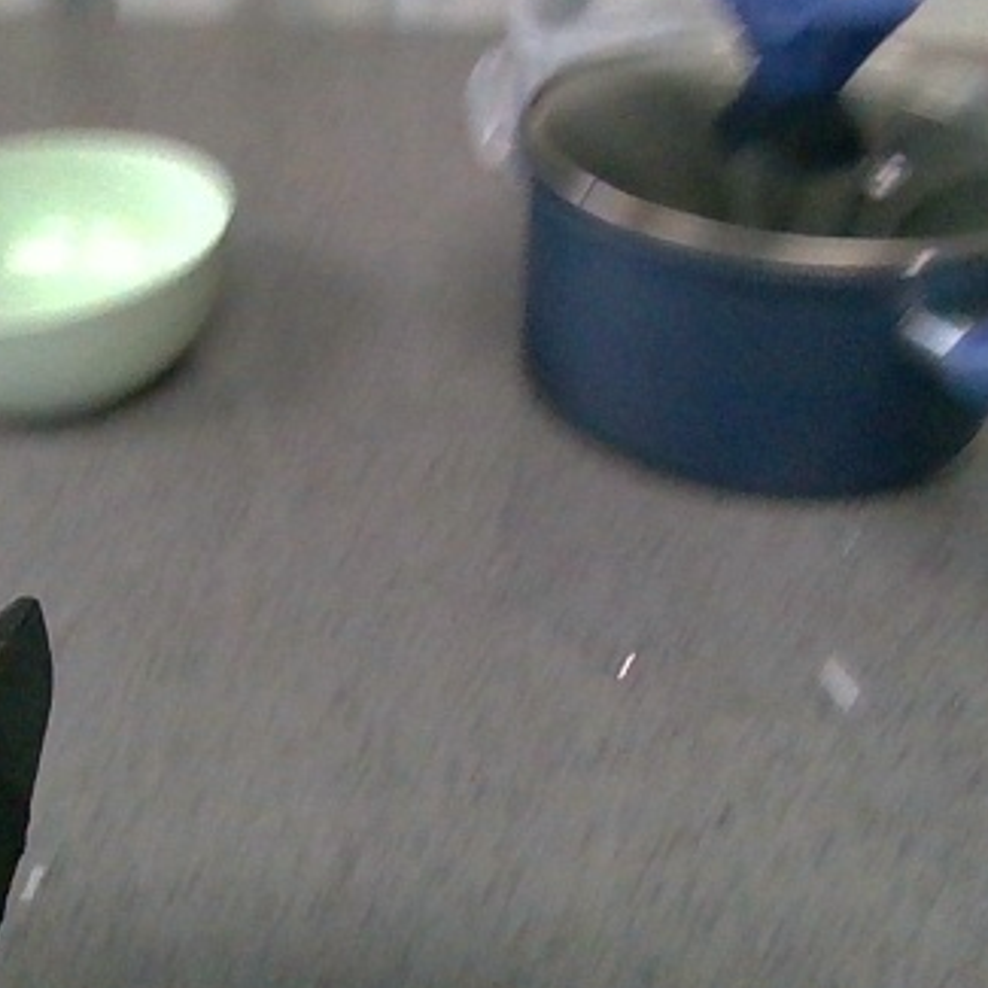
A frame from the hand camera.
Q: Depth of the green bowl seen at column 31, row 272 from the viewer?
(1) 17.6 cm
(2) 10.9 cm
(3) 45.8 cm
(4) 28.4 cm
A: (3)
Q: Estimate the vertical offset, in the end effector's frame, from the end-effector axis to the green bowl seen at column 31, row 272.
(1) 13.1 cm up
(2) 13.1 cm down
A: (2)
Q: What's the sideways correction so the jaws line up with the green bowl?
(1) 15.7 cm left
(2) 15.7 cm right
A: (1)
